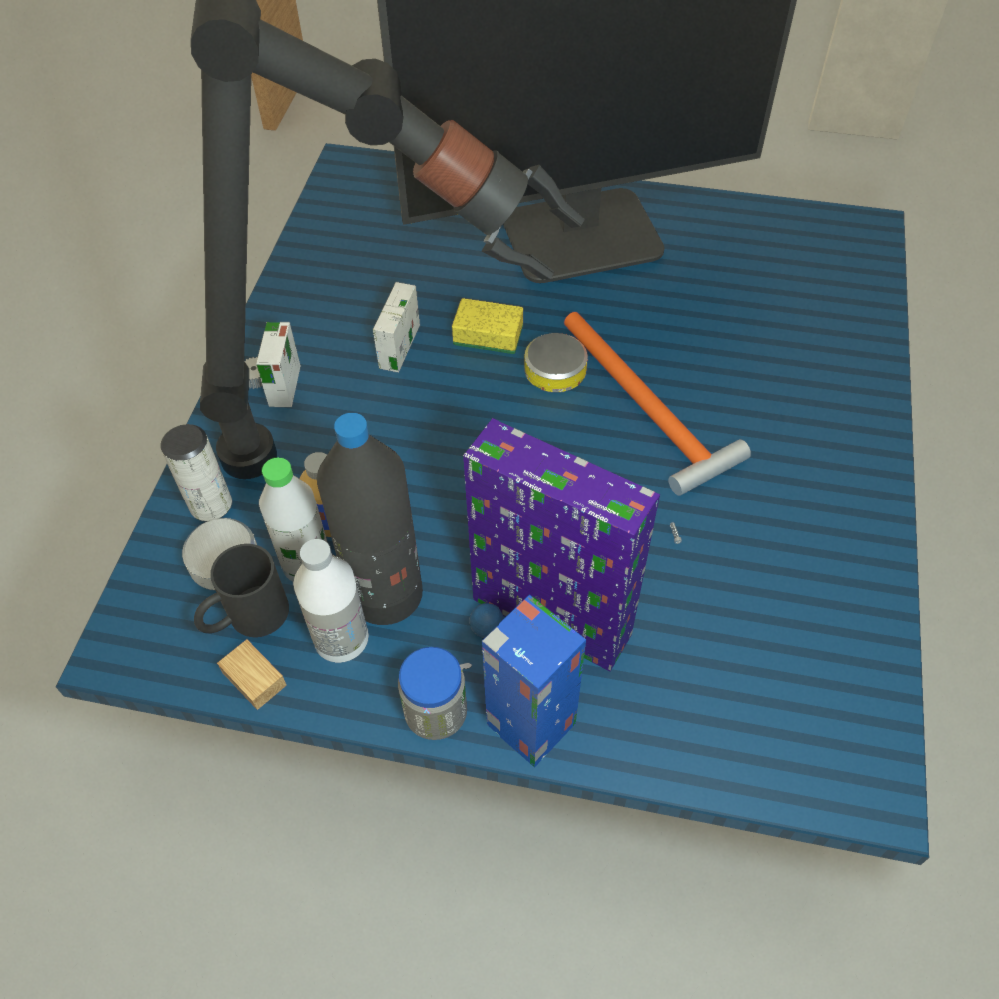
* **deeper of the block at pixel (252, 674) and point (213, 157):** block at pixel (252, 674)
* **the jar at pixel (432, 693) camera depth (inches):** 40
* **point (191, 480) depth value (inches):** 46
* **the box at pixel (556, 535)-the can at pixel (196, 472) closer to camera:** box
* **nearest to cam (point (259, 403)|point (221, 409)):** point (221, 409)
